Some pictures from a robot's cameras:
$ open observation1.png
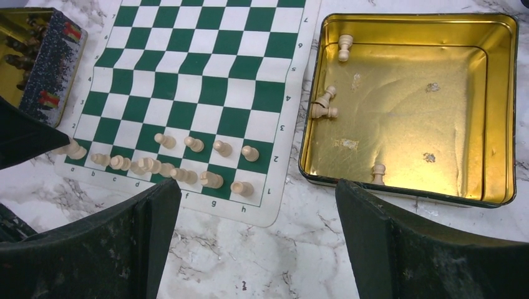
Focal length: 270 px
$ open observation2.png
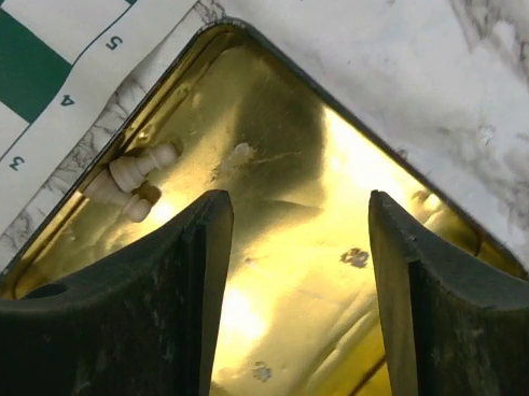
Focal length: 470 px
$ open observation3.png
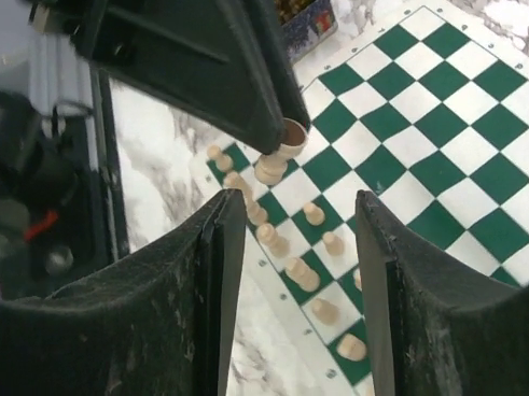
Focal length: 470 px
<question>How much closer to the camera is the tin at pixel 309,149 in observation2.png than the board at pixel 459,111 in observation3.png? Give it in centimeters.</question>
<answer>22.0</answer>
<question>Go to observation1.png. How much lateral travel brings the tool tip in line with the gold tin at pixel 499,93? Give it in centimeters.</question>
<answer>right: 21.8</answer>
